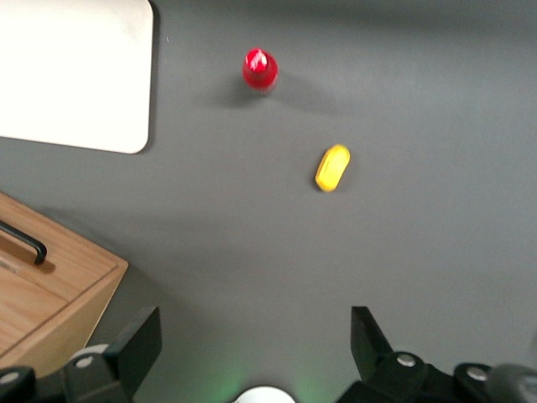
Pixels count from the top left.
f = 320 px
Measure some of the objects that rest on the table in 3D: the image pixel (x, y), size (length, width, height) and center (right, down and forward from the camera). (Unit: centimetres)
1. red bottle: [260, 70]; [4.4, 3.9, 18.4]; [-0.8, -18.1, 47.2] cm
2. yellow plastic object: [332, 166]; [8.0, 4.0, 4.7]; [10.9, -6.1, 56.6] cm

